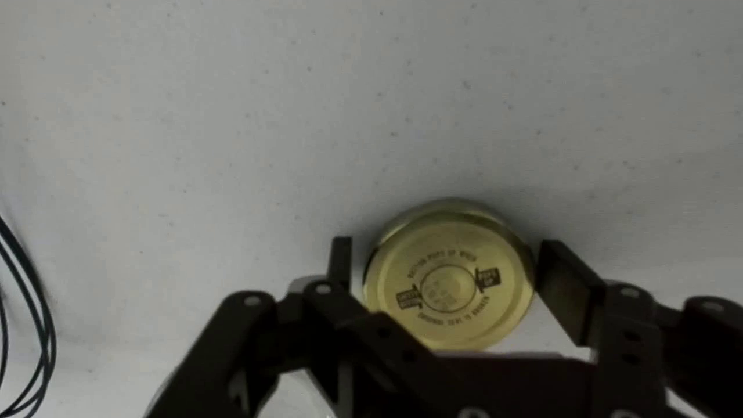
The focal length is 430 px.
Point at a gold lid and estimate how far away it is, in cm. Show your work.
Position in the image: (450, 271)
Edges: (385, 232), (521, 317)
Span in the image = √((521 - 385)² + (317 - 232)²) = 160 px
Actual span ≈ 6.2 cm
Depth = focal length · actual span / span in the image = 430 · 6.2 / 160 = 16.7 cm
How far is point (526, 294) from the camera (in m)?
0.160
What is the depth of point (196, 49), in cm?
14.4
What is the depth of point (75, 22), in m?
0.141
